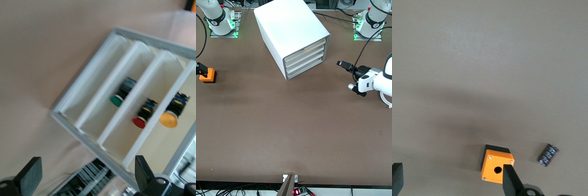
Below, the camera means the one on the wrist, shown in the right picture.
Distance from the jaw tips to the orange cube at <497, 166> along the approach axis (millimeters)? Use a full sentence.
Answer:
For the fingertips to be even with the orange cube at <497, 166>, the arm must advance 287 mm.
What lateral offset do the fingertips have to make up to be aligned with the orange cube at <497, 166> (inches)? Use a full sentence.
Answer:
Seen from the wrist camera, the orange cube at <497, 166> is offset from the fingertips by 4.0 in right.
